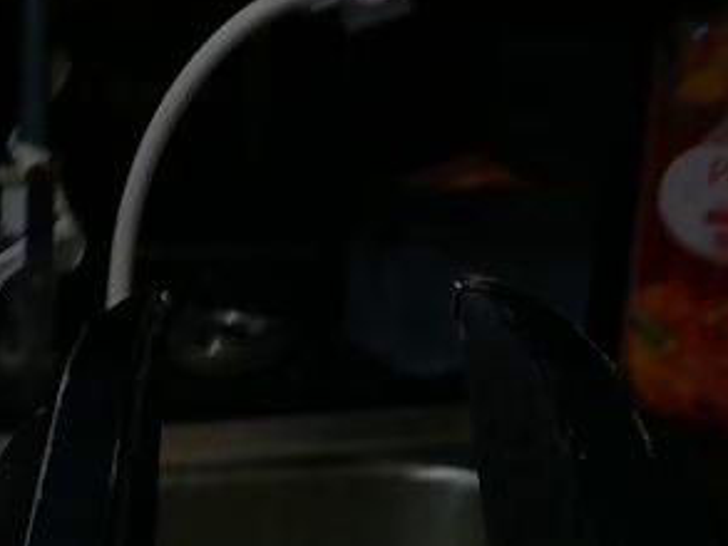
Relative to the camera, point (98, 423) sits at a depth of 8 centimeters.
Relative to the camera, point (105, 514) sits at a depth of 7 centimeters.
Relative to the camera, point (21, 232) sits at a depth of 48 centimeters.
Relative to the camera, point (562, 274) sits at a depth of 59 centimeters.
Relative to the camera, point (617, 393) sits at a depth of 9 centimeters.
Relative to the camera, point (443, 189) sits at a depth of 55 centimeters.
